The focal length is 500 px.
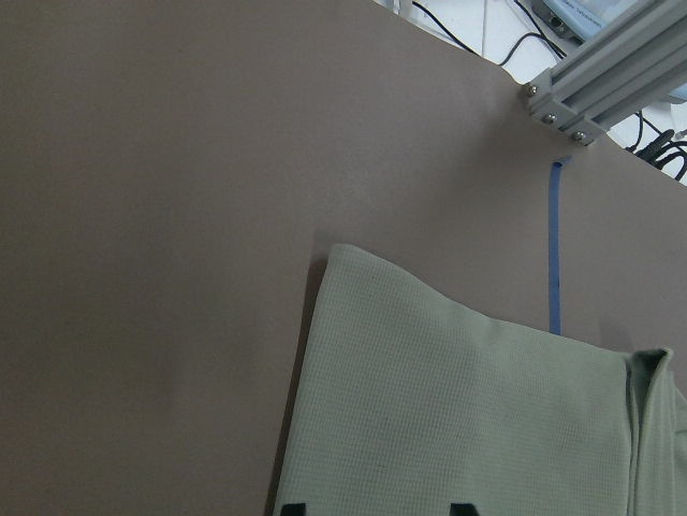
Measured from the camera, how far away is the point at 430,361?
282 millimetres

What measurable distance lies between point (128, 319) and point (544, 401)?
244 millimetres

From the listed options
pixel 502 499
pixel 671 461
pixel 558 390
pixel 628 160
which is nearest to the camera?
pixel 502 499

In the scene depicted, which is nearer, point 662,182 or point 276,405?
point 276,405

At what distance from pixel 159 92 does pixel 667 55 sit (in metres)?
0.318

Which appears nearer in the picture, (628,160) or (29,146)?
(29,146)

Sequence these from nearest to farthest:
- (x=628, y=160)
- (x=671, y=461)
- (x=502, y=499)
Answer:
(x=502, y=499), (x=671, y=461), (x=628, y=160)

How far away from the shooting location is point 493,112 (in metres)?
0.380

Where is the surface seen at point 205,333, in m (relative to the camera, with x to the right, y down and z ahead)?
(-0.064, 0.034, 0.232)

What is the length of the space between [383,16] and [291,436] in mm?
291

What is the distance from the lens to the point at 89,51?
25.0 cm

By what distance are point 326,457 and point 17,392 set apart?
0.133 metres

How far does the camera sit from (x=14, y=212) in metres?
0.212

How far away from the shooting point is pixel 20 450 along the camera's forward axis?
0.188m

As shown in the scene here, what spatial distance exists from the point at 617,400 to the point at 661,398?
0.052m

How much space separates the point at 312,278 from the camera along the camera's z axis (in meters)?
0.267

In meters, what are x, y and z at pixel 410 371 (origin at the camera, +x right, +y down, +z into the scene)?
(0.036, 0.060, 0.274)

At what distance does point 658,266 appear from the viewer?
1.369 feet

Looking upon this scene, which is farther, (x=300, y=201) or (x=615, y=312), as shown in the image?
(x=615, y=312)

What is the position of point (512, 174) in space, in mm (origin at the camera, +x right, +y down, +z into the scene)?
(124, -63, 367)

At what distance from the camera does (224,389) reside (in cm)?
22.8

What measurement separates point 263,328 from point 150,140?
11.0 centimetres

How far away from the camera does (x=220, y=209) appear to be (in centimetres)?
25.5
